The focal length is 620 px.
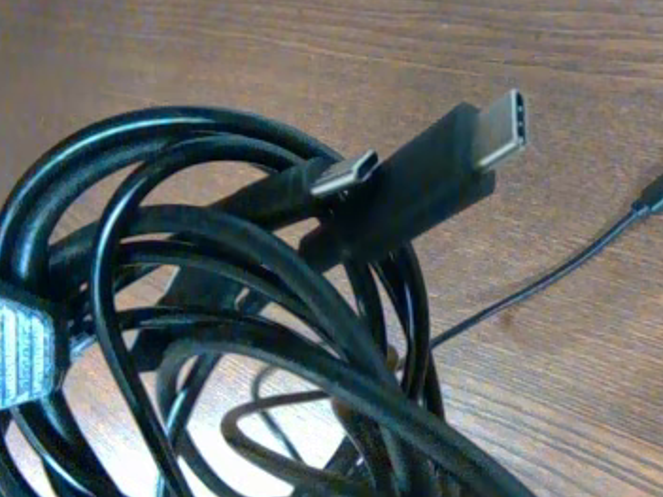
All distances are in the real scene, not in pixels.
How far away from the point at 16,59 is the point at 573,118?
0.569m

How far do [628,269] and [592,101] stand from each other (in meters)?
0.071

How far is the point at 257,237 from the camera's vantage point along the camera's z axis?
91 mm

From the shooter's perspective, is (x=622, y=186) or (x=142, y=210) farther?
(x=622, y=186)

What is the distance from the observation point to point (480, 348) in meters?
0.253

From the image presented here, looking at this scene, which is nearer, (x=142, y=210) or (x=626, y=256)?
(x=142, y=210)

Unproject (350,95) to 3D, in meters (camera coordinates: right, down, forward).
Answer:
(0.011, -0.081, 0.331)

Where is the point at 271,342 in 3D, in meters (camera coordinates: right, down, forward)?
(-0.008, 0.013, 0.087)

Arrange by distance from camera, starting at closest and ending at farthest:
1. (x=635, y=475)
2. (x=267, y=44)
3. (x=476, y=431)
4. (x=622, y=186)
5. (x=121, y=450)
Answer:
1. (x=635, y=475)
2. (x=622, y=186)
3. (x=476, y=431)
4. (x=267, y=44)
5. (x=121, y=450)

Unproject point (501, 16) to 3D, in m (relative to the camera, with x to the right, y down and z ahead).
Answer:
(0.078, -0.106, 0.275)

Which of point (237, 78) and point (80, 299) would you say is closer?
point (80, 299)

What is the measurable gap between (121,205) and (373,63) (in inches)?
9.86

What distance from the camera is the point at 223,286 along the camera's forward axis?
103mm

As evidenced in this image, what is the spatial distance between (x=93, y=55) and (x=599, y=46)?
16.65 inches

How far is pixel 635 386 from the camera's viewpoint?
0.208m

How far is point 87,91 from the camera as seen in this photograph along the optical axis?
1.733 feet

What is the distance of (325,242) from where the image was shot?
0.331ft

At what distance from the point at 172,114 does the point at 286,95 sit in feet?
0.917

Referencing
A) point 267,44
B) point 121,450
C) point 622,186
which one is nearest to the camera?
point 622,186

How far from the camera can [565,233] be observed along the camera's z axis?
237 mm

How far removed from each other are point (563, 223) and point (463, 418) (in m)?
0.092

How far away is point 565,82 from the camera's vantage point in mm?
247

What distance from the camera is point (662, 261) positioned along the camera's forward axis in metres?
0.209
